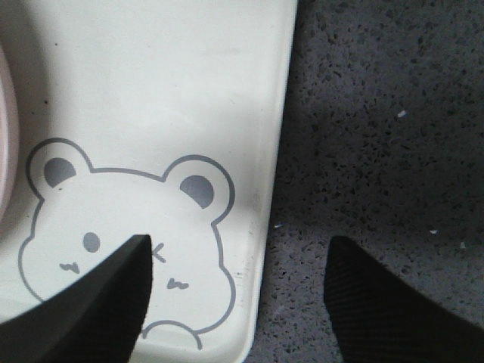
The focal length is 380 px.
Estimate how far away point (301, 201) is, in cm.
16.3
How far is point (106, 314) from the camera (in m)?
0.08
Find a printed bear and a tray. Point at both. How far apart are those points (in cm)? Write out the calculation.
Printed bear: at (91, 208), depth ≈ 18.5 cm
Tray: at (150, 100), depth ≈ 16.7 cm
Offset across the image ≈ 6.0 cm
Depth offset = 18.5 − 16.7 = 1.8 cm
Distance = √(offset across the image² + depth offset²) = √(6.0² + 1.8²) = 6.3 cm
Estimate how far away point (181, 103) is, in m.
0.17
